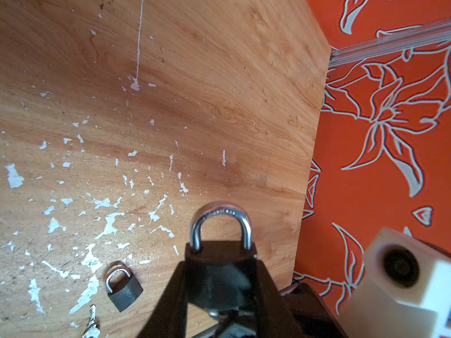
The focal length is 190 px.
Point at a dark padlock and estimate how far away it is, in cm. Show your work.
Location: (123, 293)
Endpoints: (109, 270), (133, 302)
Size in the image = √((133 - 109)² + (302 - 270)²) = 40 px
Actual size ≈ 4.9 cm
Distance from the camera = focal length × actual size / size in the image = 190 × 4.9 / 40 = 23.3 cm
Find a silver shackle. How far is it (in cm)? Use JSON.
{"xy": [217, 208], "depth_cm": 8.4}
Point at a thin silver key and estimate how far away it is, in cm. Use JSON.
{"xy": [93, 326], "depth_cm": 22.0}
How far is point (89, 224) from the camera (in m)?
0.210
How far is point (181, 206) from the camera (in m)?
0.287
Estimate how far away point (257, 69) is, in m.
0.374
